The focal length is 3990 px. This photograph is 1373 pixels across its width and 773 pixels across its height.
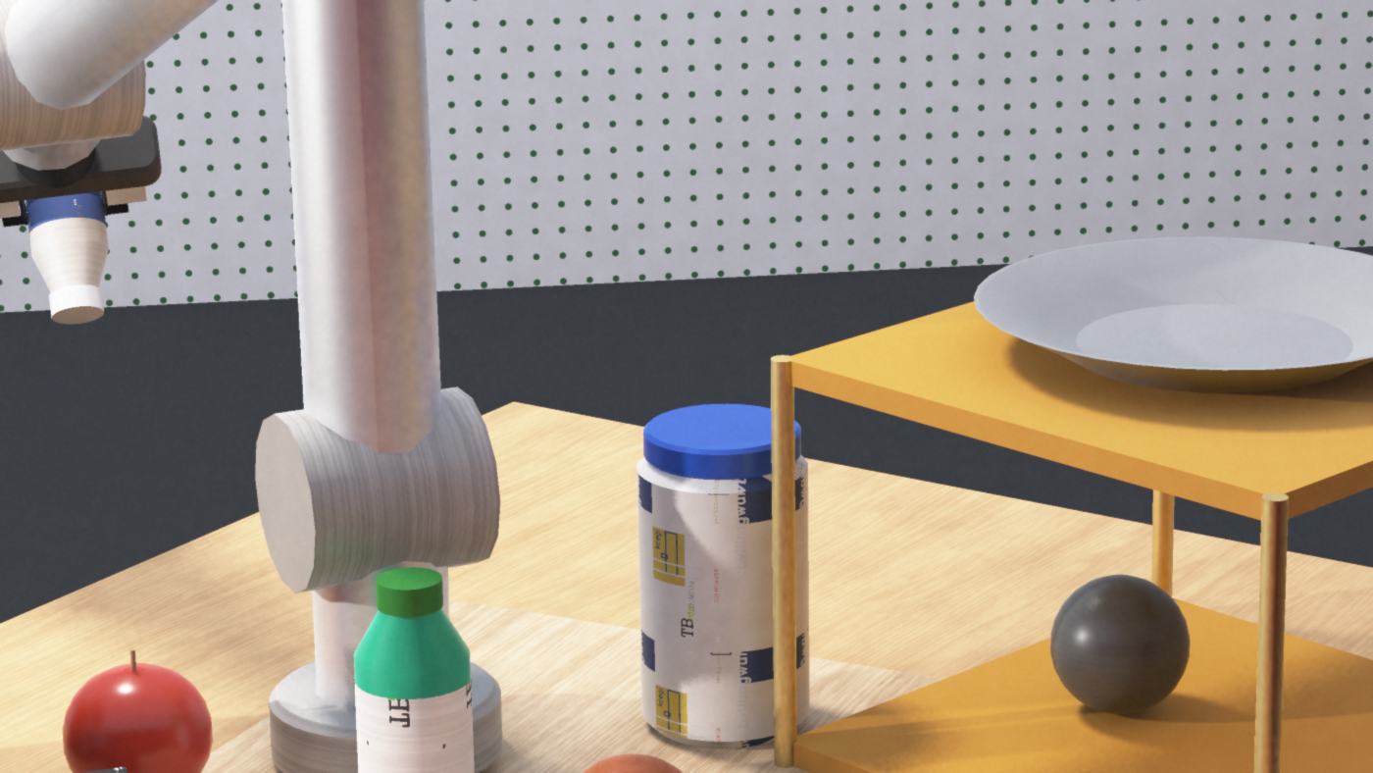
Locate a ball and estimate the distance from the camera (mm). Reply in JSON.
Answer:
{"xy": [1120, 644], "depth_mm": 1876}

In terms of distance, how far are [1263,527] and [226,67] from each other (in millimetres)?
3666

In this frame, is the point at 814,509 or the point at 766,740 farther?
the point at 814,509

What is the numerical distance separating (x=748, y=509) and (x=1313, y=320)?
0.913ft

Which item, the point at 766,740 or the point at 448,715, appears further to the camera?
the point at 766,740

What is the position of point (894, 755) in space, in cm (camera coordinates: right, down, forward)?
(9.8, 17.3, 186.8)

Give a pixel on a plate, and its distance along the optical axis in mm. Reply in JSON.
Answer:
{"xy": [1193, 311], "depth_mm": 1882}

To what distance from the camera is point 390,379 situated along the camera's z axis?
182.3cm

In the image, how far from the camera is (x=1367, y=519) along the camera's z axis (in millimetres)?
4365

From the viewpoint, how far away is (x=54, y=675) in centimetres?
202.0

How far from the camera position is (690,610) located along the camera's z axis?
188.7 centimetres

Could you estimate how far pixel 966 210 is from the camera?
535.5 centimetres

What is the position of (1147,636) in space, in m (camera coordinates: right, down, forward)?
(0.217, 0.117, 1.878)

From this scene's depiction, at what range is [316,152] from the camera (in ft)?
5.897

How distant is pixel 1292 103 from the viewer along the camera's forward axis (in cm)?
536.8

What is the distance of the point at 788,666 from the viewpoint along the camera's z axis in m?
1.872

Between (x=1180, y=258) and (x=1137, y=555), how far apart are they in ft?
0.954

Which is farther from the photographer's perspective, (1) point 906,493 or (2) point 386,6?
(1) point 906,493

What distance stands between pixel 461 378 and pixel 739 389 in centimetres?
34.9
